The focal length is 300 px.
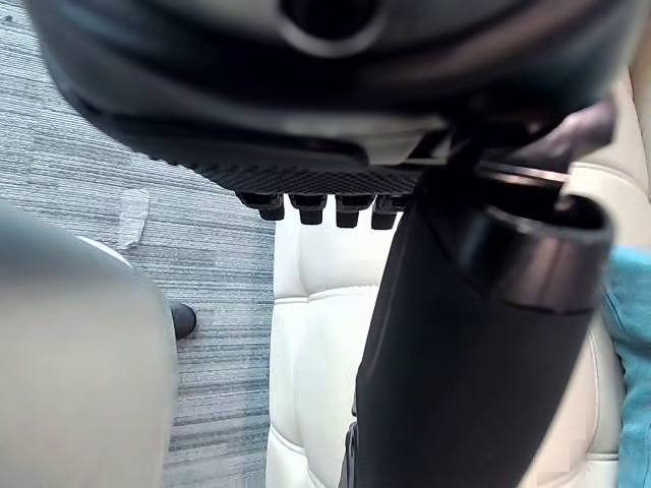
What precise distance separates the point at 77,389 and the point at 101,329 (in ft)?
0.12

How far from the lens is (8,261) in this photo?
0.493 feet

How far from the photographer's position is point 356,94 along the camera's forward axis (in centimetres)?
4.0

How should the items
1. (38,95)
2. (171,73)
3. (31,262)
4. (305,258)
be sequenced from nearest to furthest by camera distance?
(171,73), (31,262), (305,258), (38,95)

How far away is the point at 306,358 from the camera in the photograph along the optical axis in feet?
1.18

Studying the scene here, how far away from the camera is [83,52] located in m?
0.04

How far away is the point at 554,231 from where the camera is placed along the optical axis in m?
0.04

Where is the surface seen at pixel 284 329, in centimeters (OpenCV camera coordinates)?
(-8.1, 10.4, 45.1)

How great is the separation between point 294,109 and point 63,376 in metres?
0.20

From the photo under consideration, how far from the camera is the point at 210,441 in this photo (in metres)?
0.53

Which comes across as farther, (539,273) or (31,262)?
(31,262)

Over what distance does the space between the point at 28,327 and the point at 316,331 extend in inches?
9.21

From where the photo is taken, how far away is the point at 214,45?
0.115ft

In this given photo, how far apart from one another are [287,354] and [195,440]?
0.26m

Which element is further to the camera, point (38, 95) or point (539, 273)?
point (38, 95)

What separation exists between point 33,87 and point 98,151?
5.82 inches

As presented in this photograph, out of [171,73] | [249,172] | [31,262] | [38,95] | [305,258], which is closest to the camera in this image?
[171,73]

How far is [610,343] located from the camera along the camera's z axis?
0.37m

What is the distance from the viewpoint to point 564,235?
40mm

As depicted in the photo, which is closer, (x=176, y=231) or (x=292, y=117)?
(x=292, y=117)

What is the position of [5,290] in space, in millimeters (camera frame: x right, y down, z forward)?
(-161, 15, 143)

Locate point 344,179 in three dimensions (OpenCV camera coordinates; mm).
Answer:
(1, -16, 62)

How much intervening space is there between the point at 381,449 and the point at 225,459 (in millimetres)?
604
